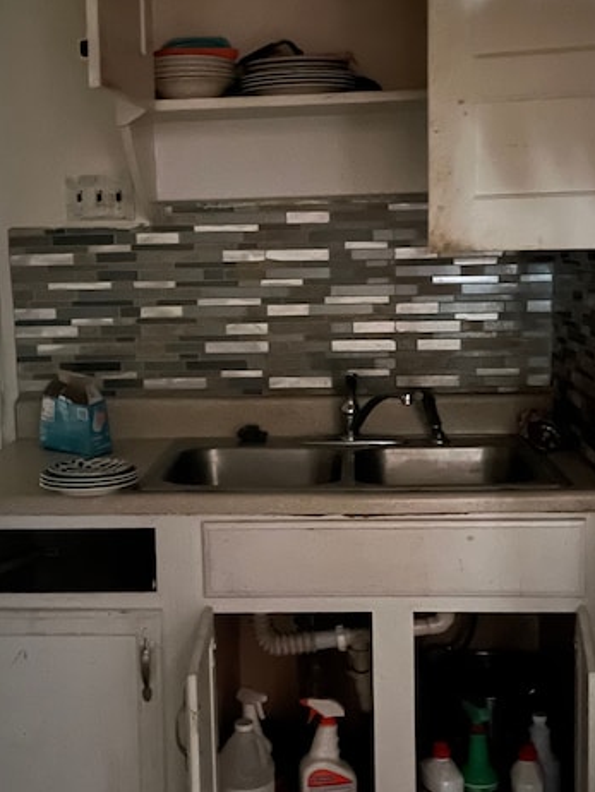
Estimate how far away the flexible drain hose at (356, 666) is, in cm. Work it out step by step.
Edges: (251, 625), (455, 622)
True size ≈ 39.6 cm
Size in the image = √((455 - 251)² + (625 - 622)²) = 204 px
Focal length ≈ 1060 px
Depth = focal length · true size / size in the image = 1060 · 39.6 / 204 = 205.8 cm
